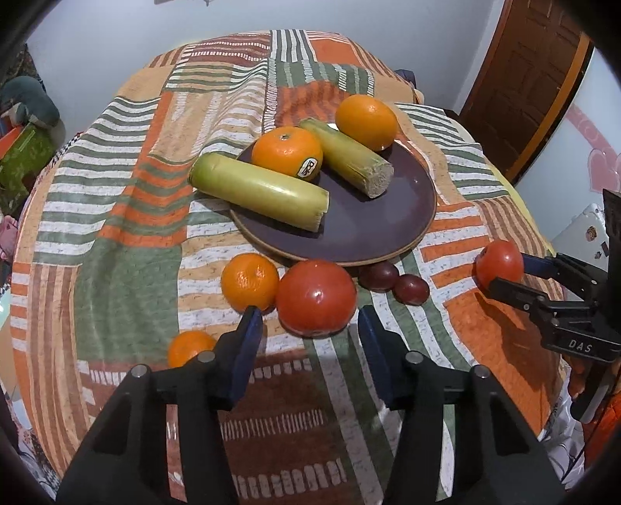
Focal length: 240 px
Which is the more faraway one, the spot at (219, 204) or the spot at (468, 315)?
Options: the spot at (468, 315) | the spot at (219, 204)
the spot at (219, 204)
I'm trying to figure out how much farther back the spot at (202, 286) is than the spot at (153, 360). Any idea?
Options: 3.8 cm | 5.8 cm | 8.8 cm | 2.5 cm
3.8 cm
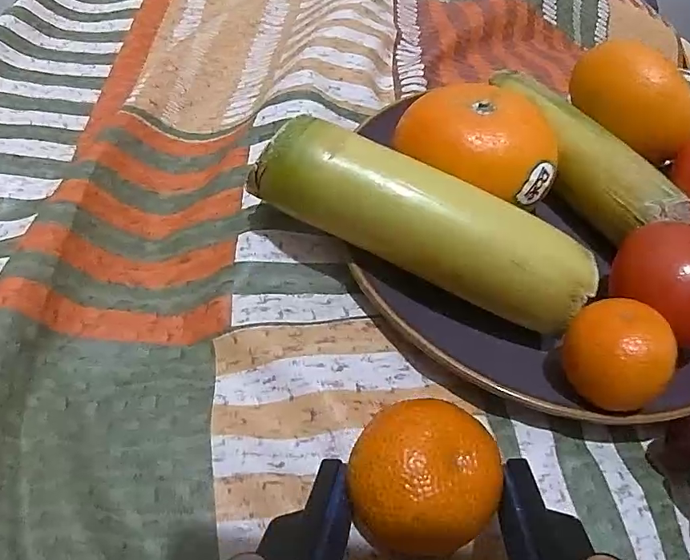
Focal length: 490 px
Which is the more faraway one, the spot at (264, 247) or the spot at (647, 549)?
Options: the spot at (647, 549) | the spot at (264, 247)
the spot at (264, 247)
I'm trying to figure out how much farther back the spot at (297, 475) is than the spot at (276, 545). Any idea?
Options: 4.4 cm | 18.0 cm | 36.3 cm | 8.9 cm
4.4 cm
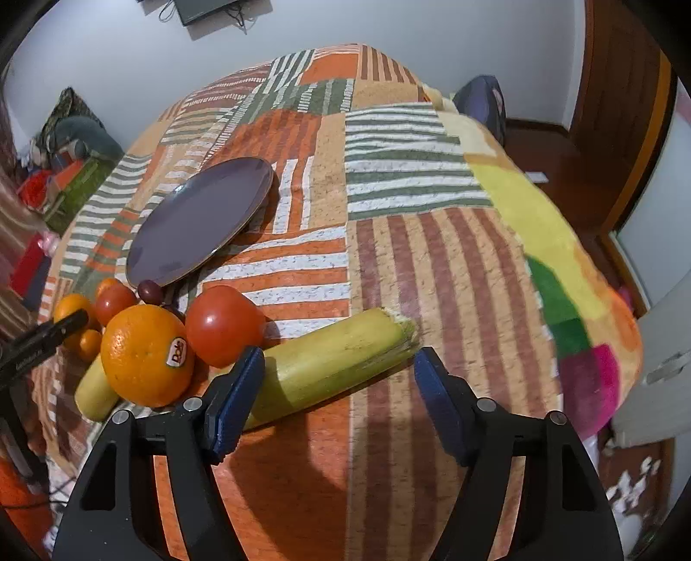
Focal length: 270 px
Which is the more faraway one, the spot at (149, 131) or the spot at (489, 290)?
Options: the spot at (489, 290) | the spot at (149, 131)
the spot at (149, 131)
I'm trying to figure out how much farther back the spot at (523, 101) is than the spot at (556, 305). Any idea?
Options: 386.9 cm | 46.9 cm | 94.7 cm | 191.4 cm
94.7 cm
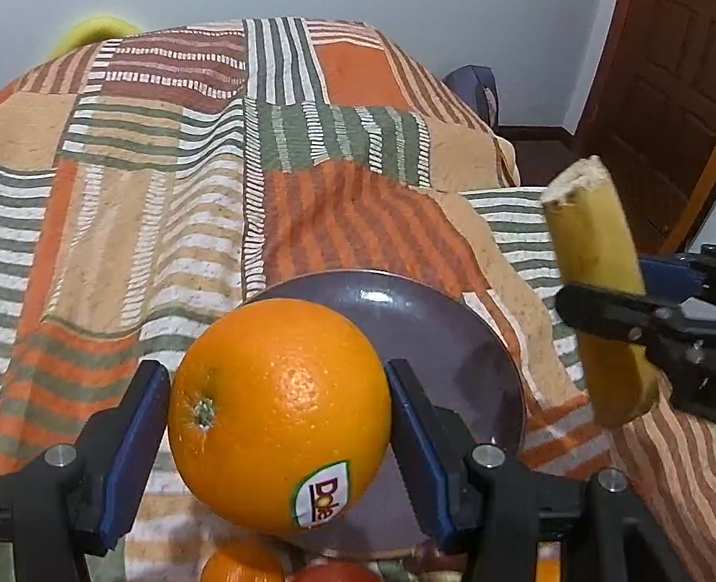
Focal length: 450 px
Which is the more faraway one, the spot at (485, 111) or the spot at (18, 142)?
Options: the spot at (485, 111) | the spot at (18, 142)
the spot at (485, 111)
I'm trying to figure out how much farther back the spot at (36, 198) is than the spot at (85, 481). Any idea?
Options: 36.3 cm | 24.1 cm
24.1 cm
